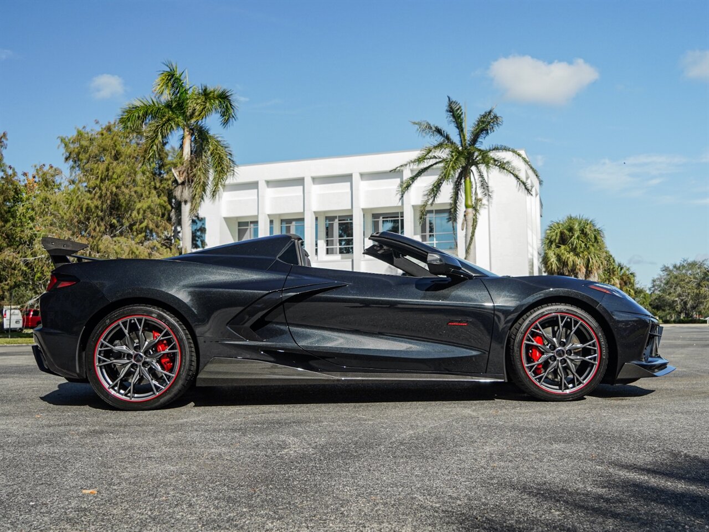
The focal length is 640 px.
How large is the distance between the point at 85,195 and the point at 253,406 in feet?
87.6

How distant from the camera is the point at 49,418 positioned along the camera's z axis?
4.23 m

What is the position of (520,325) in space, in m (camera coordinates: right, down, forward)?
(1.22, 0.43, 4.68)

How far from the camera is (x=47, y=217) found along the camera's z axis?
93.6 ft

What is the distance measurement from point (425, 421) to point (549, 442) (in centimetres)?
85

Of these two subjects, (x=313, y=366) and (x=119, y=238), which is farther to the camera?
(x=119, y=238)

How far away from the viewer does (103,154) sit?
97.9 feet

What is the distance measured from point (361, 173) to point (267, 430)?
128ft

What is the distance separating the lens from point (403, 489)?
2.55 metres

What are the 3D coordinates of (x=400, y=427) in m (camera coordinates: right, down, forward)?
(0.27, 0.96, 3.80)

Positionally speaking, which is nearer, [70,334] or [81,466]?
[81,466]

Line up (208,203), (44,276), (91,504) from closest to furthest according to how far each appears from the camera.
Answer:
(91,504) → (44,276) → (208,203)

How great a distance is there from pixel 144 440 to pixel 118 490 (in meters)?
0.99

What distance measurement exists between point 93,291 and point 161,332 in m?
0.58

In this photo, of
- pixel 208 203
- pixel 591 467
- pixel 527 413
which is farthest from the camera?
pixel 208 203

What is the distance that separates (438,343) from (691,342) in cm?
1173

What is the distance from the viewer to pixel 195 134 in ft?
79.6

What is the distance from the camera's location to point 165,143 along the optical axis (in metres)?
23.8

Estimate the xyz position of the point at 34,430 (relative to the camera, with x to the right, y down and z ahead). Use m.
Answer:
(-1.92, 0.99, 3.82)

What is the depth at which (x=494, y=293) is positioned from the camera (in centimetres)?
473

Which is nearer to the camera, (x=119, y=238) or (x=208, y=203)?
(x=119, y=238)

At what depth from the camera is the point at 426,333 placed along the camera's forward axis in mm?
4605

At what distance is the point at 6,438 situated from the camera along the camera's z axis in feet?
11.9
